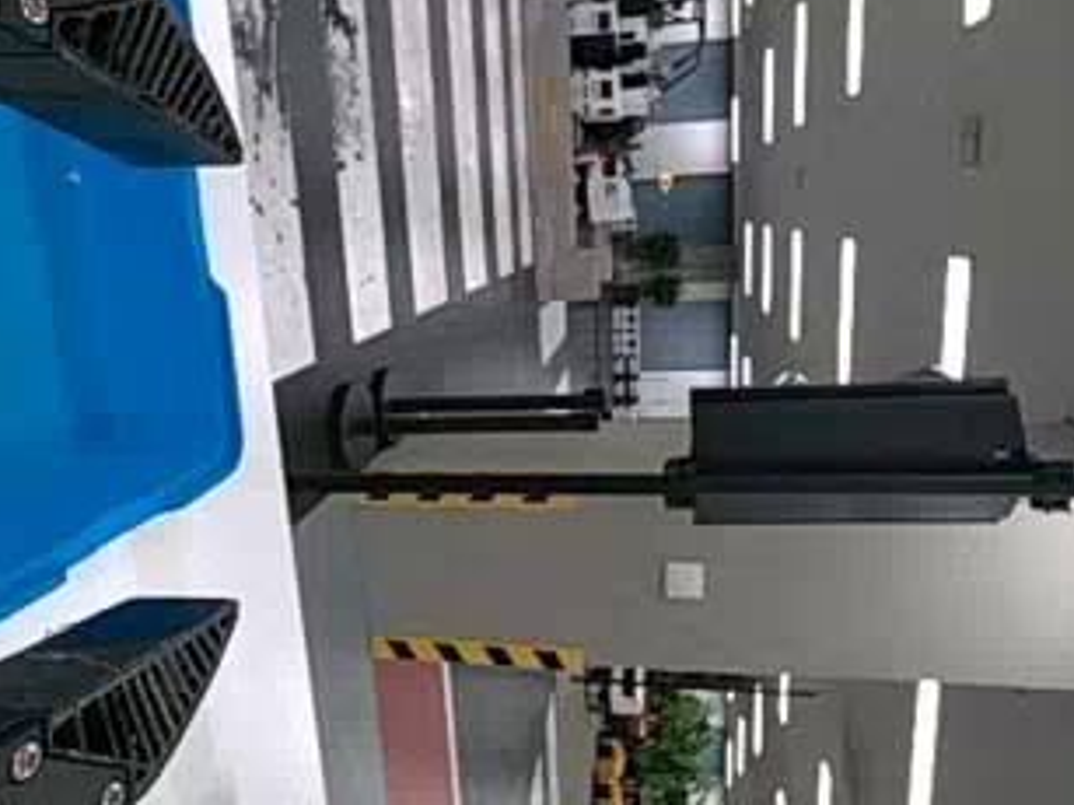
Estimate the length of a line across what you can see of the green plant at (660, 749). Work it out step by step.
Real size ≈ 69.9 cm
Edge pixels: (638, 749), (701, 749)
Size in the image = 701 - 638 = 63 px
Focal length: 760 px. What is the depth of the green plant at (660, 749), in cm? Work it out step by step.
Distance = focal length × real size / size in the image = 760 × 69.9 / 63 = 843.2 cm
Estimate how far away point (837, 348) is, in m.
6.19
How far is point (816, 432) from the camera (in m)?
1.72
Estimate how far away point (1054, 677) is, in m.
2.40
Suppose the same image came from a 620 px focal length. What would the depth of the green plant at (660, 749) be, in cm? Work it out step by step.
Distance = focal length × real size / size in the image = 620 × 69.9 / 63 = 687.9 cm
